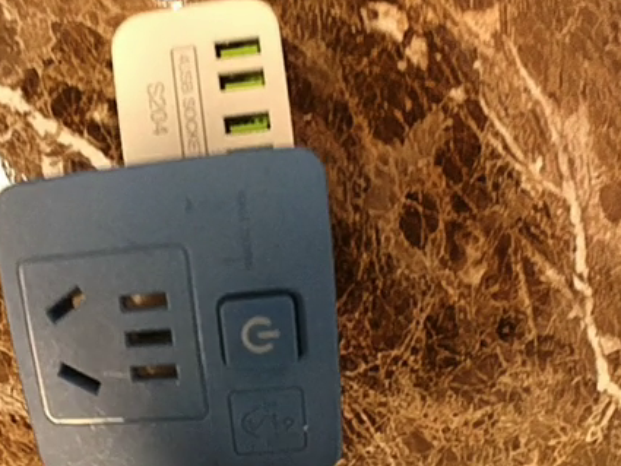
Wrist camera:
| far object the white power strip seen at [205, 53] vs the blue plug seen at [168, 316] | The white power strip |
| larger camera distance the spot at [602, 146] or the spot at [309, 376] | The spot at [602, 146] |
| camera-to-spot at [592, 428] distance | 19 cm |
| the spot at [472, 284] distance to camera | 18 cm |
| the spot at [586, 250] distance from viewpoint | 18 cm |
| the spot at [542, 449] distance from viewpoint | 19 cm |
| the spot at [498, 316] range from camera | 18 cm |
